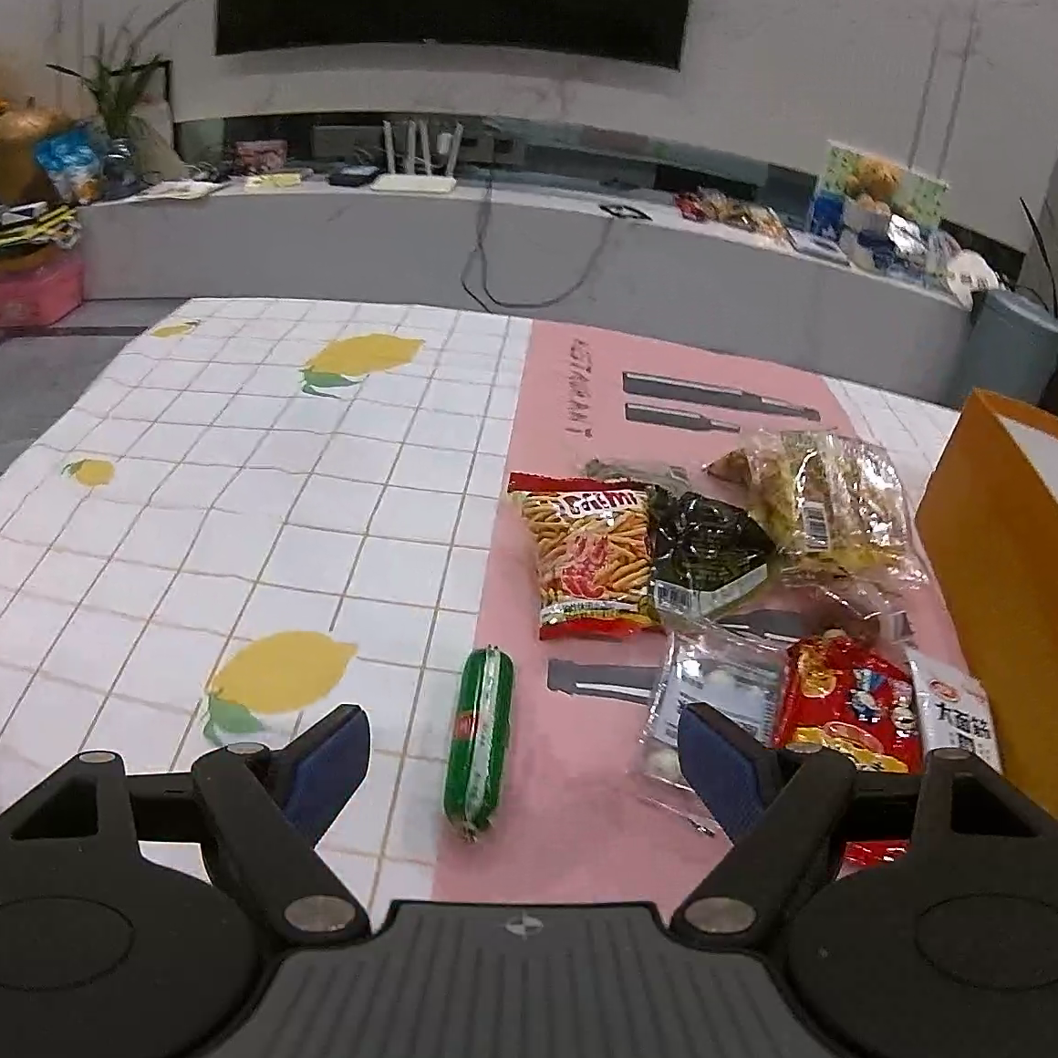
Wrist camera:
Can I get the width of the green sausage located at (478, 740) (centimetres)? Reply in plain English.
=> The green sausage located at (478, 740) is approximately 2.2 centimetres in width.
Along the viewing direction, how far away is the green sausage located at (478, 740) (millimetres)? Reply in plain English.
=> Seen from the camera, the green sausage located at (478, 740) lies at a depth of 257 millimetres.
